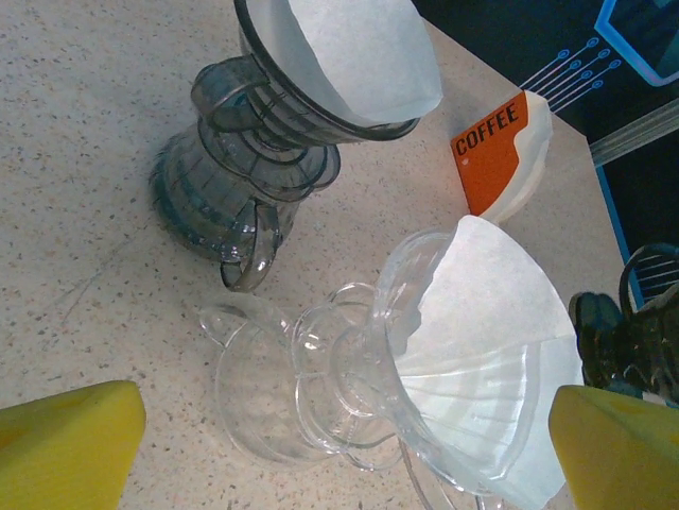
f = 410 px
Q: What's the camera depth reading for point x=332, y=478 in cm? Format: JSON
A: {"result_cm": 29.6}
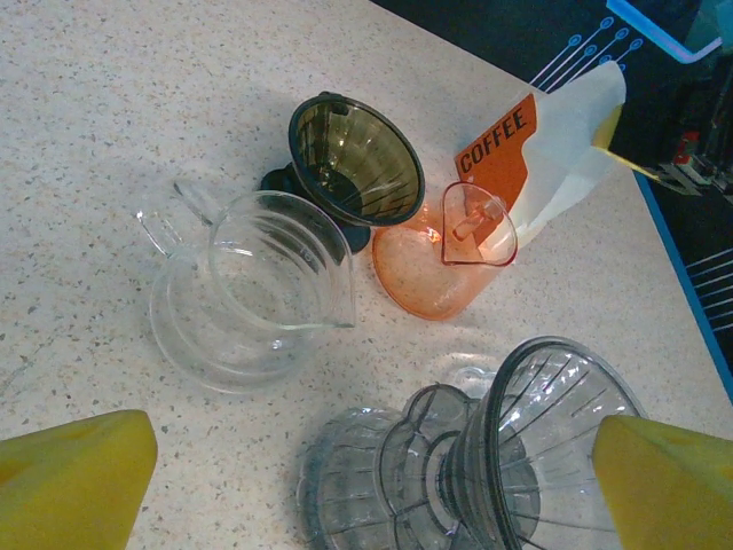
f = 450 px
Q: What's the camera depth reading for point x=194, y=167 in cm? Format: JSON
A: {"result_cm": 33.0}
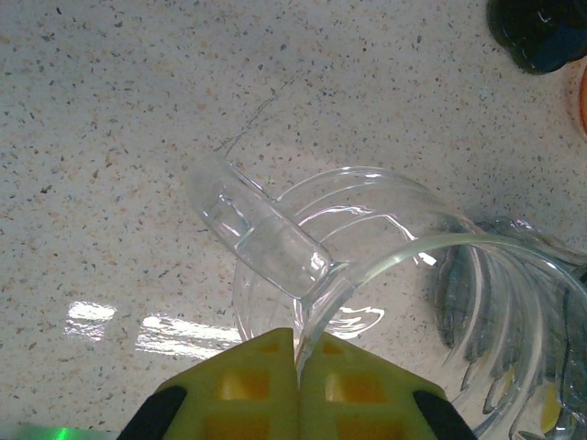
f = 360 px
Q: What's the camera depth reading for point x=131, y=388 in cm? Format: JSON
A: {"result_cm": 21.6}
